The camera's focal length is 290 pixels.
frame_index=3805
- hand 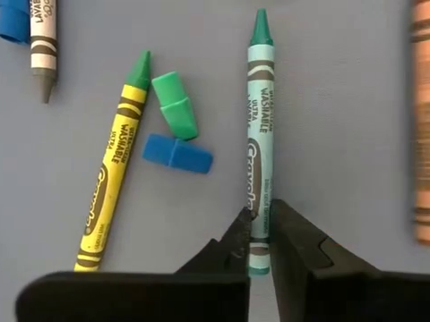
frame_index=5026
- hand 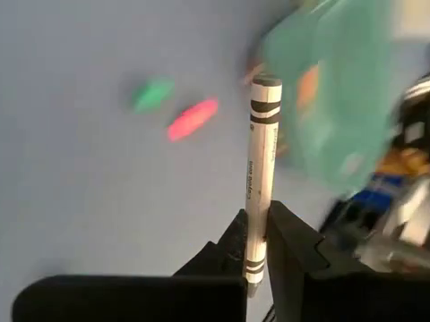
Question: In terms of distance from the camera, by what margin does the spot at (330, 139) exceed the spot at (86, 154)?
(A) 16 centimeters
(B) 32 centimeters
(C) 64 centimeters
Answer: (A)

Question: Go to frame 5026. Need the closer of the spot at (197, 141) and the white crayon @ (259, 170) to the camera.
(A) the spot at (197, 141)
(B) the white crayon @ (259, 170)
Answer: (B)

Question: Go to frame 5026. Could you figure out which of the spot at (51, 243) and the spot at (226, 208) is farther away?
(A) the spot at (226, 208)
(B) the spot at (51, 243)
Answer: (A)

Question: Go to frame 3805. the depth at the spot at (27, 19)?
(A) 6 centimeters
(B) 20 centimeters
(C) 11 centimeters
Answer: (C)

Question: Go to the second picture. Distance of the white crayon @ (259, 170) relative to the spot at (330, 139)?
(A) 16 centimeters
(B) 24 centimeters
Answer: (B)

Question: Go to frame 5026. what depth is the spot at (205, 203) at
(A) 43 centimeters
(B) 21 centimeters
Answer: (B)

